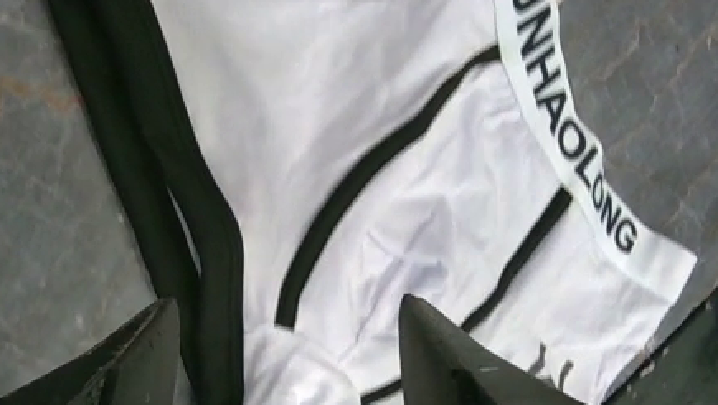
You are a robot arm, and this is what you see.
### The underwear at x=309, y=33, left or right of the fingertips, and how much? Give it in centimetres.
right: 0.8 centimeters

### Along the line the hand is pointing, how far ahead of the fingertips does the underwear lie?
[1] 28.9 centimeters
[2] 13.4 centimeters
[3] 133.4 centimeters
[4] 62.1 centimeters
[2] 13.4 centimeters

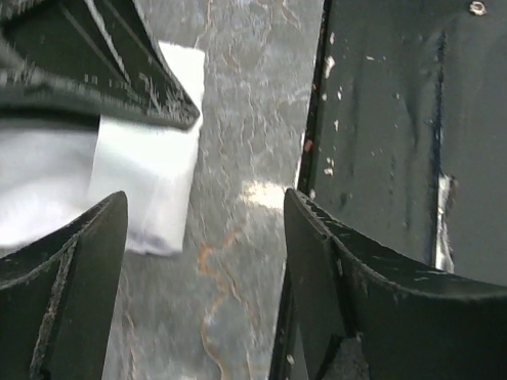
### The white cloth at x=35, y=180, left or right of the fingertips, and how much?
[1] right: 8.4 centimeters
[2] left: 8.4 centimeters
[2] left: 8.4 centimeters

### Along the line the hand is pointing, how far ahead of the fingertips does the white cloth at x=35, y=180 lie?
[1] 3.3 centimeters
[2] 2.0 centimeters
[1] 3.3 centimeters

